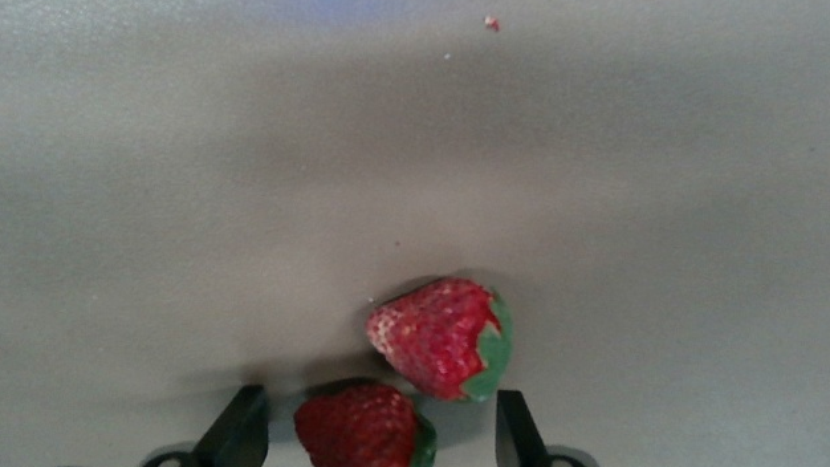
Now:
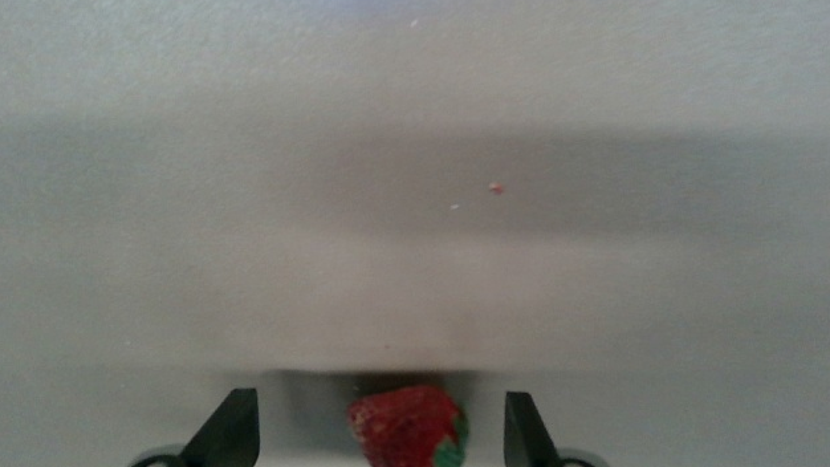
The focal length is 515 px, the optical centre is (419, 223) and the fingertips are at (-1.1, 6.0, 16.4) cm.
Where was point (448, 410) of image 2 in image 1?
[483, 297]
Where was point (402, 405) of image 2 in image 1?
[428, 303]
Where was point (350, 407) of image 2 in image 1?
[370, 320]
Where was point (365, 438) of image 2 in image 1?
[392, 347]
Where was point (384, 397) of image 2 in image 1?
[406, 300]
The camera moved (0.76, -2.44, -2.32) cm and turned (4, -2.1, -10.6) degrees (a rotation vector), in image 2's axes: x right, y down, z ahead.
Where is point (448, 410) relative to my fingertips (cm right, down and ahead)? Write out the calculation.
Match in image 1: (483, 297)
Lens distortion: small
With the camera's turn undone = (483, 297) rotated by (-4, 2.1, 10.6) degrees = (485, 347)
Disparity in y = 347 - 410 = -63 px
Pixels from centre = 347 - 223 = 124 px
Depth = (focal length * move down - pixels from centre * move ahead) / disparity = (515 * (-2.44) - 124 * (-2.32)) / (-63) = (-1256.6 - (-287.68)) / (-63) = -968.92 / (-63) = 15.4 cm
Right of the camera = (x - centre x) * depth / focal length = (448 - 419) * 15.4 / 515 = 0.9 cm
Down from the camera = (y - centre y) * depth / focal length = (410 - 223) * 15.4 / 515 = 5.6 cm
From the fingertips = (right, down, depth) - fingertips = (0.9, 5.6, 15.4) - (-1.1, 6.0, 16.4) = (2.0, -0.4, -1.0) cm
Would closing now pinch that exact spot? yes
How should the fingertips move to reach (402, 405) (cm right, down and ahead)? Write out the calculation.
Match in image 1: (428, 303)
Lens distortion: small
With the camera's turn undone = (428, 303) rotated by (-4, 2.1, 10.6) degrees = (429, 342)
Disparity in y = 342 - 405 = -63 px
Pixels from centre = 342 - 223 = 119 px
Depth = (focal length * move down - pixels from centre * move ahead) / disparity = (515 * (-2.44) - 119 * (-2.32)) / (-63) = (-1256.6 - (-276.08)) / (-63) = -980.52 / (-63) = 15.6 cm
Right of the camera = (x - centre x) * depth / focal length = (402 - 419) * 15.6 / 515 = -0.5 cm
Down from the camera = (y - centre y) * depth / focal length = (405 - 223) * 15.6 / 515 = 5.5 cm
From the fingertips = (right, down, depth) - fingertips = (-0.5, 5.5, 15.6) - (-1.1, 6.0, 16.4) = (0.6, -0.5, -0.8) cm
Would closing now pinch that exact spot? yes
